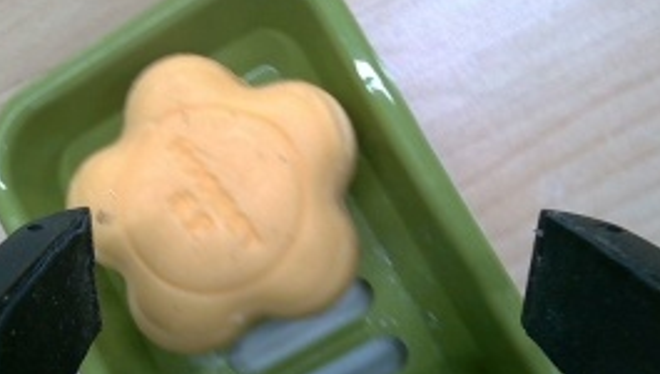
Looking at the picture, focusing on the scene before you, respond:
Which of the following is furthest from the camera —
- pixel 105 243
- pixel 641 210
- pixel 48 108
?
pixel 641 210

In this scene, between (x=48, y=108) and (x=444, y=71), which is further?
(x=444, y=71)

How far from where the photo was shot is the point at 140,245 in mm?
100

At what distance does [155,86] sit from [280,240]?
0.041 m

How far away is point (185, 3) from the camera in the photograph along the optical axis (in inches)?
4.83

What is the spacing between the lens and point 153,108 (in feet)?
0.356

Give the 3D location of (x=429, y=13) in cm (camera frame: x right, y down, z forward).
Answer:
(2.7, -4.8, 16.0)

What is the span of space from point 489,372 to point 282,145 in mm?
77

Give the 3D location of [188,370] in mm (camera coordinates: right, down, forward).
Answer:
(-37, 48, 136)

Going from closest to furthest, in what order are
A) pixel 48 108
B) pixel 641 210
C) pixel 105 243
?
1. pixel 105 243
2. pixel 48 108
3. pixel 641 210

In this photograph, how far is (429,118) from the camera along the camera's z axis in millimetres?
157

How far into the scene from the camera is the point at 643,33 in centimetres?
16.0

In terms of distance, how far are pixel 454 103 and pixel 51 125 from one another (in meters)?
0.107

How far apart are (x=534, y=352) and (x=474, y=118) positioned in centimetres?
6.6

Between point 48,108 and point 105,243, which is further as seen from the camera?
point 48,108

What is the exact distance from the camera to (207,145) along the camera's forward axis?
0.110 m

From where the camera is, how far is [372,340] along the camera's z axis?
14.1 cm

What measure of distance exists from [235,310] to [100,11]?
104mm

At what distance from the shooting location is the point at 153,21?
0.122 m

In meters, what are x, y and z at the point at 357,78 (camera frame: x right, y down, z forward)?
(0.006, -0.024, 0.126)

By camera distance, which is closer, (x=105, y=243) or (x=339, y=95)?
(x=105, y=243)

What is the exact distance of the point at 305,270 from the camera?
111 mm
